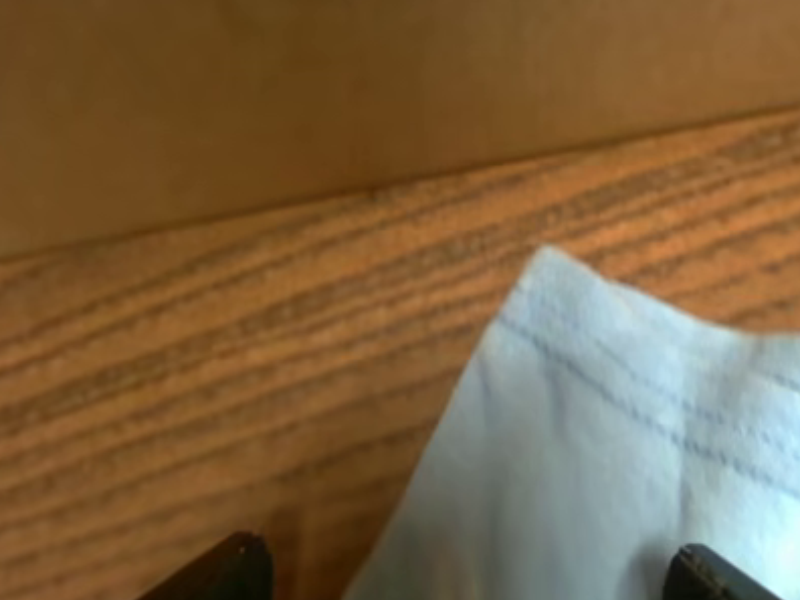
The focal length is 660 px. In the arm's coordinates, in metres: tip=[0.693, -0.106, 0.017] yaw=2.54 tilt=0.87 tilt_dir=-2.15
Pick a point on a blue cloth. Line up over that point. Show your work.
Blue cloth: pixel (647, 433)
Going straight down, the gripper lands at: (468, 577)
Error right in the picture ~ 0.032 m
Error up in the picture ~ 0.024 m
Picture right, in the arm's axes = (cos(yaw), sin(yaw)) = (cos(2.54), sin(2.54)) = (-0.824, 0.566)
Picture up, in the arm's axes = (-sin(yaw), cos(yaw)) = (-0.566, -0.824)
Move = error right * picture right + error up * picture up = 0.032 * (-0.824, 0.566) + 0.024 * (-0.566, -0.824) = (-0.040, -0.002) m
Target = tip + move = (0.693, -0.106) + (-0.040, -0.002) = (0.653, -0.108) m
Length of the move = sqrt((-0.040)**2 + (-0.002)**2) = 0.040 m
Lined up before moving (within 0.02 m)? 0.040 >= 0.02, so no
